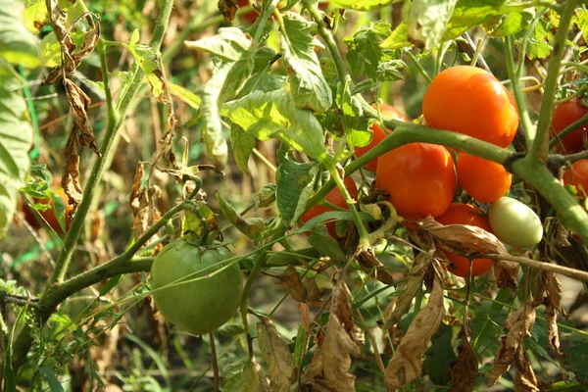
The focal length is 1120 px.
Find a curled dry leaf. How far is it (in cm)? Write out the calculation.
Pixel: (472, 246)
Edge pixels: (420, 220), (517, 271)
Span in pixels = √((517 - 420)² + (271 - 220)²) = 110 px
Actual span ≈ 7.0 cm
Distance = focal length · actual span / span in pixels = 1120 · 7.0 / 110 = 71.3 cm
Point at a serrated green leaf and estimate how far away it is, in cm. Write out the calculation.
Pixel: (278, 122)
Edge pixels: (227, 102), (331, 160)
Span in pixels = √((331 - 227)² + (160 - 102)²) = 119 px
Actual span ≈ 7.4 cm
Distance = focal length · actual span / span in pixels = 1120 · 7.4 / 119 = 69.6 cm
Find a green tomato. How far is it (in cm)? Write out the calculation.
Pixel: (198, 293)
Edge pixels: (164, 247), (226, 320)
Span in pixels = √((226 - 164)² + (320 - 247)²) = 96 px
Actual span ≈ 6.7 cm
Distance = focal length · actual span / span in pixels = 1120 · 6.7 / 96 = 78.2 cm
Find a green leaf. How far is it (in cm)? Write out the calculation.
Pixel: (223, 84)
Edge pixels: (215, 162), (229, 27)
Span in pixels = √((229 - 215)² + (162 - 27)²) = 136 px
Actual span ≈ 8.1 cm
Distance = focal length · actual span / span in pixels = 1120 · 8.1 / 136 = 66.7 cm
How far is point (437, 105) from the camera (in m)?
0.734
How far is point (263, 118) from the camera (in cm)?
69.8
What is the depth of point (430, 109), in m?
0.739
